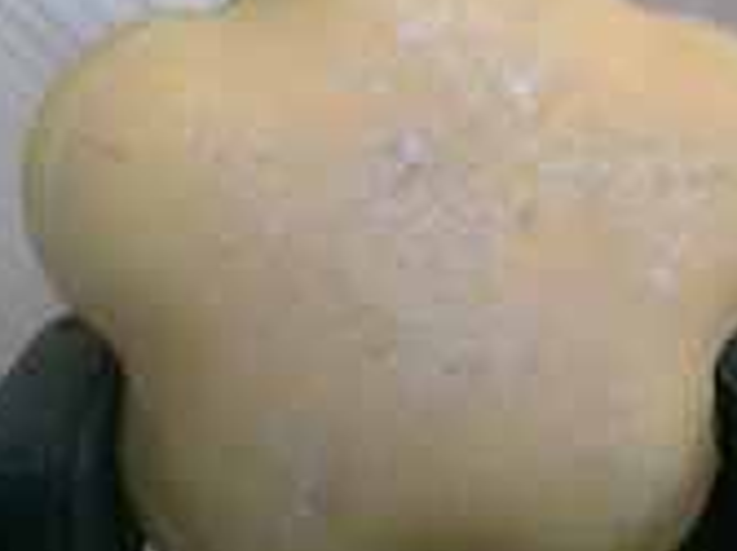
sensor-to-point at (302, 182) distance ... 7cm
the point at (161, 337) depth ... 7cm
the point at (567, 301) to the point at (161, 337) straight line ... 3cm
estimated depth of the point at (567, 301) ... 7cm
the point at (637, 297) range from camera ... 7cm
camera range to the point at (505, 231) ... 7cm
